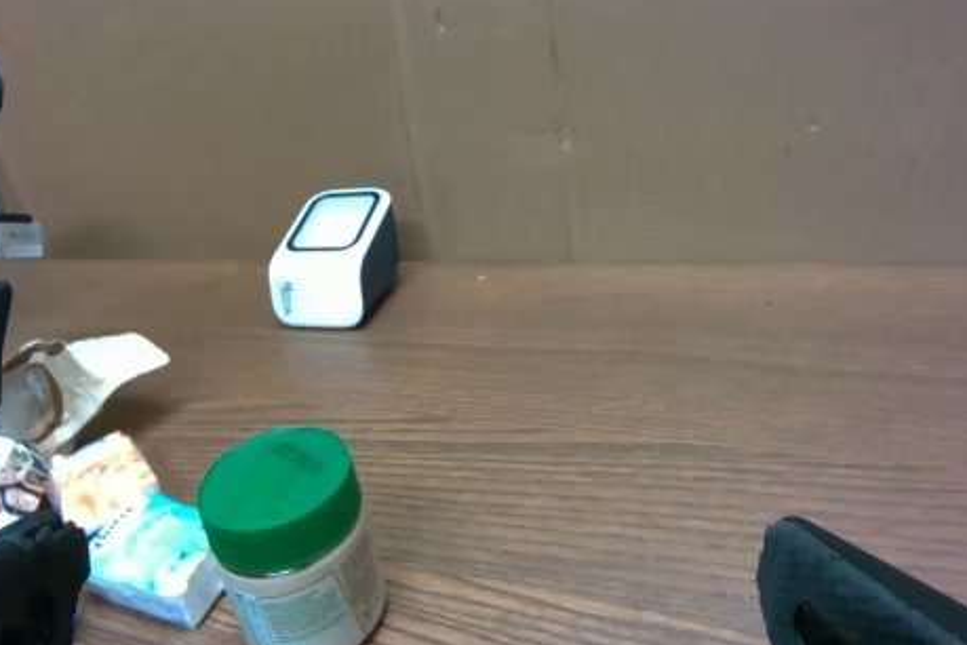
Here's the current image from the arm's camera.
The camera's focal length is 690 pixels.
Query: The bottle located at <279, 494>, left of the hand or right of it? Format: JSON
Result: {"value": "left"}
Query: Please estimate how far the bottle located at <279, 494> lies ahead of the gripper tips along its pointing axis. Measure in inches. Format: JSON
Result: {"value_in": 6}
